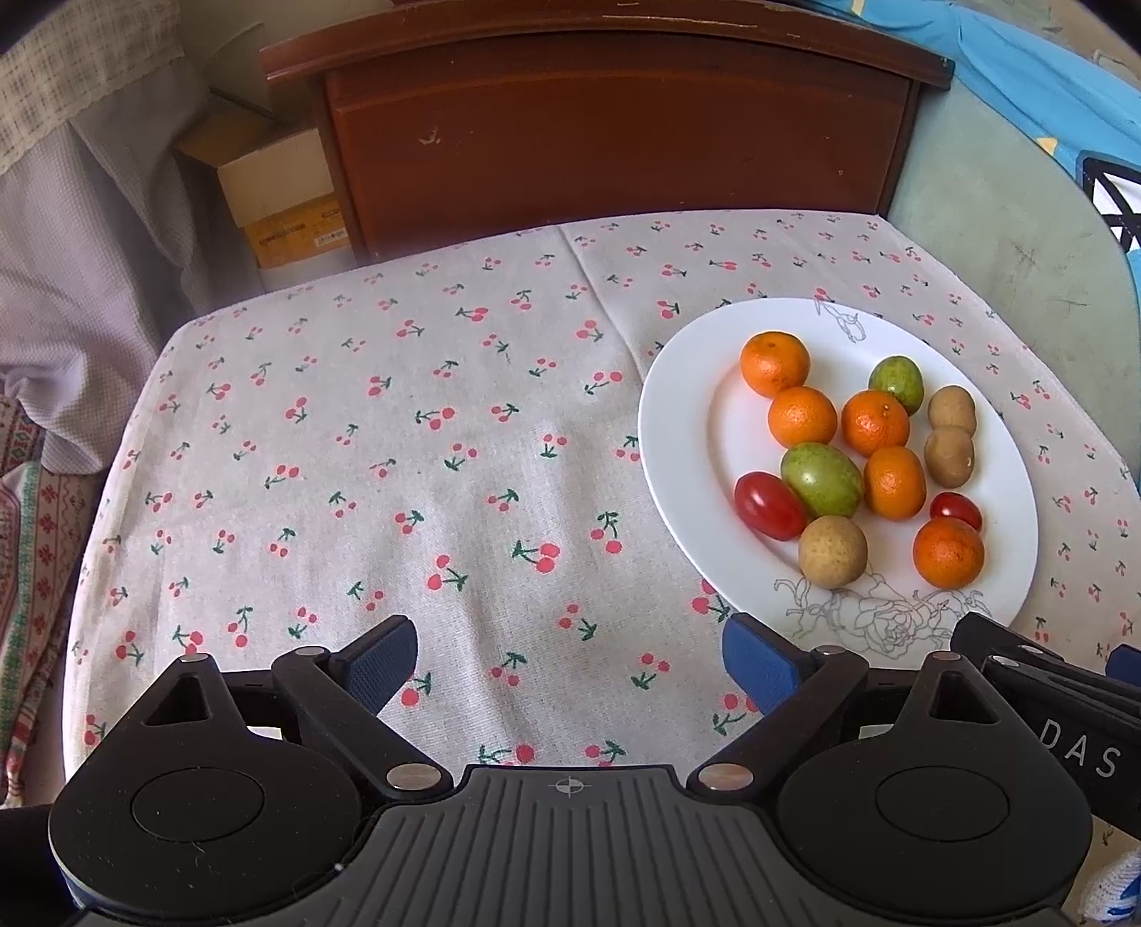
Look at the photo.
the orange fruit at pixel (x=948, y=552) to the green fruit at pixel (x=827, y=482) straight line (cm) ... 6
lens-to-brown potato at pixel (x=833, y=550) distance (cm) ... 17
